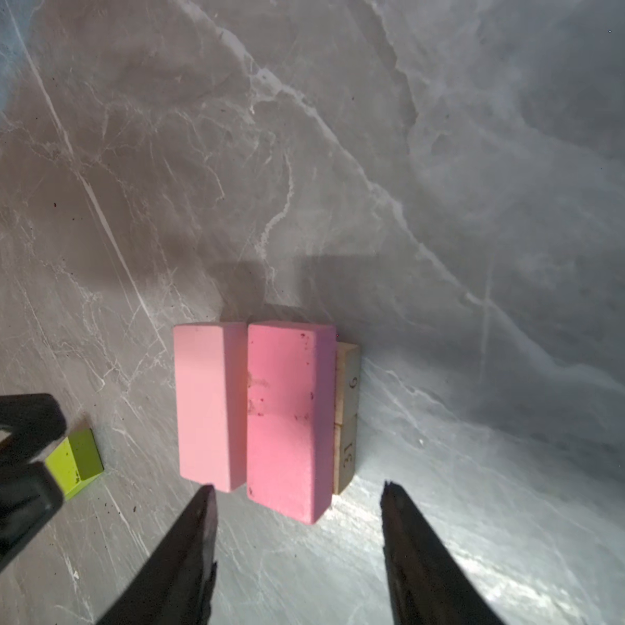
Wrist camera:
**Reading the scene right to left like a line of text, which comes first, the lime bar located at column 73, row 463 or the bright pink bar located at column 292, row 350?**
the bright pink bar

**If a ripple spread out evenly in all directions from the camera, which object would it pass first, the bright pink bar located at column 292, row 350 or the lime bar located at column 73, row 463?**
the bright pink bar

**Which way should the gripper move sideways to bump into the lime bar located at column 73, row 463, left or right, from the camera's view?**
left

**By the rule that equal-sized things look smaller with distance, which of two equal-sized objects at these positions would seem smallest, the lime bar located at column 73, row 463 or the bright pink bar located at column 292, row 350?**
the lime bar

